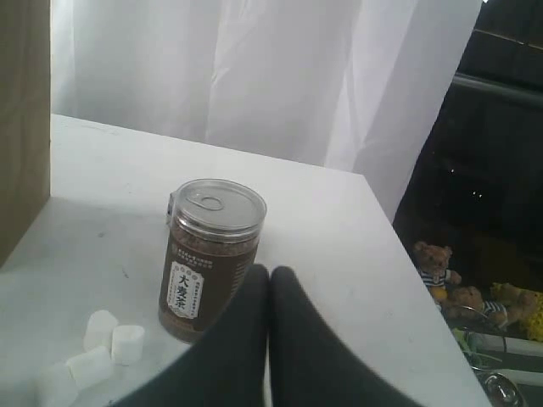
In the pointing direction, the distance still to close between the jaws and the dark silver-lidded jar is 175 mm.
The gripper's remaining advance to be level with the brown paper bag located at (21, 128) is 289 mm.
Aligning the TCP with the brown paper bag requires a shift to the left.
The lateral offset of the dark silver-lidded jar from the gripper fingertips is 45 mm left.
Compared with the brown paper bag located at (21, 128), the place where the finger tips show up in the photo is lower.
